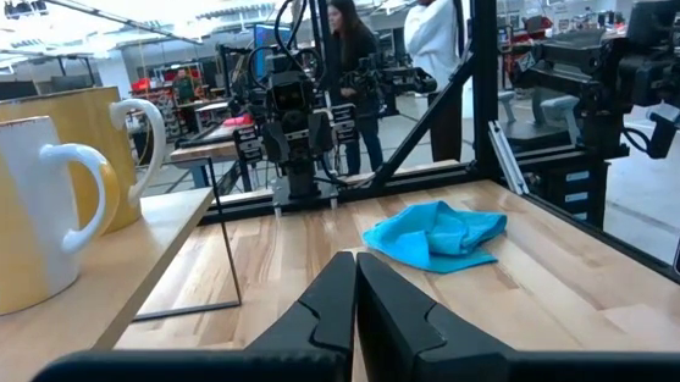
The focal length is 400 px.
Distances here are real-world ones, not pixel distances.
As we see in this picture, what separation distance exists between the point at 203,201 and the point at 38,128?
0.20m

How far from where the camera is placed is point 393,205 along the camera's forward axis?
752mm

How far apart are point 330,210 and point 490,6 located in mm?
464

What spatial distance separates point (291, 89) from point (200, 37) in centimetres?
415.9

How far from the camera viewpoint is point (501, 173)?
80.8 centimetres

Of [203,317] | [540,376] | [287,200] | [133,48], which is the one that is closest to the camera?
[540,376]

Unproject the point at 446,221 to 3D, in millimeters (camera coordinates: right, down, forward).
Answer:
(151, 44, 570)

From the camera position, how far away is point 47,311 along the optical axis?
22.7 cm

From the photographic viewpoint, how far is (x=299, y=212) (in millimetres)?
783

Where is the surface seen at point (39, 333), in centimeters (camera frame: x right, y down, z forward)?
(-16.6, 7.9, 20.7)

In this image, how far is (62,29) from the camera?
4.11m

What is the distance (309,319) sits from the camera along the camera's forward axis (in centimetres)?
6.7

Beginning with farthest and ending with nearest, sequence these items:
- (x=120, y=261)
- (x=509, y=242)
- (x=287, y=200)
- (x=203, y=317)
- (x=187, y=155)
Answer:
(x=187, y=155) > (x=287, y=200) > (x=509, y=242) > (x=203, y=317) > (x=120, y=261)

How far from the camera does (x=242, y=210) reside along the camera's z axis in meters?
0.79

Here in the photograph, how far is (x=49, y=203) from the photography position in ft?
0.72

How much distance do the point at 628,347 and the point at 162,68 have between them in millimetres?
4744

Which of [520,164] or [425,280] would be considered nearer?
[425,280]

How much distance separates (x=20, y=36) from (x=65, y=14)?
553mm

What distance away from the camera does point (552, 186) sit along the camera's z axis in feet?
2.68

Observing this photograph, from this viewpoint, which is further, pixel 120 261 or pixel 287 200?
pixel 287 200

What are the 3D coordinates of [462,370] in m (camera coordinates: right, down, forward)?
(0.014, 0.021, 0.046)

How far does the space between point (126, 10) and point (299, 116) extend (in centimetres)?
450.0

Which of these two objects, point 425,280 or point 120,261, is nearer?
point 120,261
